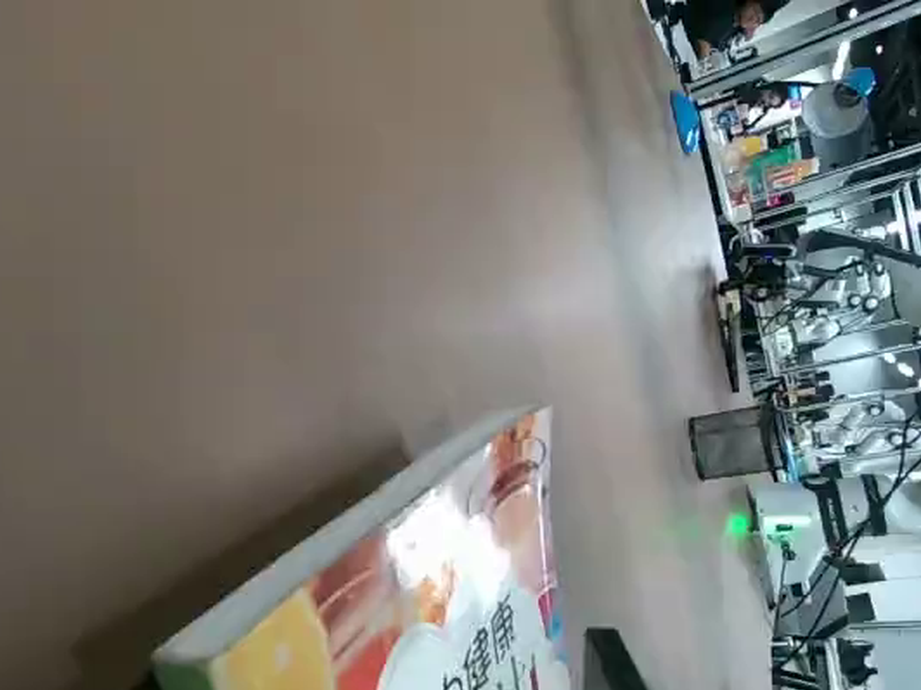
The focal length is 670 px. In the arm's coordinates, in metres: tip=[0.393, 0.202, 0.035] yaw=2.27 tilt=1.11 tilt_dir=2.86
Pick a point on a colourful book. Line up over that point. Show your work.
Colourful book: at (378, 683)
Spot straight below the gripper: (386, 643)
Offset right in the picture ≈ -0.001 m
Offset up in the picture ≈ -0.009 m
Picture right, in the arm's axes = (cos(yaw), sin(yaw)) = (cos(2.27), sin(2.27)) = (-0.644, 0.765)
Picture up, in the arm's axes = (-sin(yaw), cos(yaw)) = (-0.765, -0.644)
Move = offset right · picture right + offset up · picture up = -0.001 · (-0.644, 0.765) + (-0.009) · (-0.765, -0.644) = (0.008, 0.005) m
Target = tip + move = (0.393, 0.202) + (0.008, 0.005) = (0.401, 0.207) m
Length of the move = √(0.008² + 0.005²) = 0.009 m
Lined up to begin with (within 0.02 m)? 0.009 < 0.02, so yes
